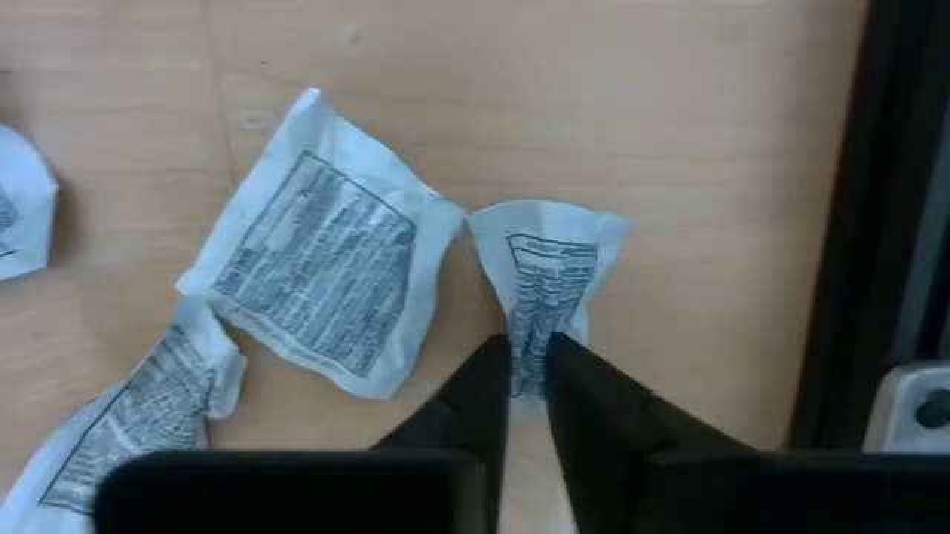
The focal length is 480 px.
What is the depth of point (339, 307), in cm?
10.0
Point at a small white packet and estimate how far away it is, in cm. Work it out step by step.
Location: (315, 272)
Edge pixels: (276, 354), (401, 161)
Size in the image = sqrt((401 - 276)^2 + (354 - 161)^2) = 230 px
Physical size ≈ 4.8 cm
Depth = focal length * physical size / size in the image = 480 * 4.8 / 230 = 10.0 cm
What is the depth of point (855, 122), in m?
0.11
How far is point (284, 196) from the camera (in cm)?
9.2
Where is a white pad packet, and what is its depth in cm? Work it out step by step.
Location: (27, 184)
Edge pixels: (28, 143), (28, 272)
Size in the image = 272 - 143 = 129 px
Physical size ≈ 2.3 cm
Depth = focal length * physical size / size in the image = 480 * 2.3 / 129 = 8.6 cm
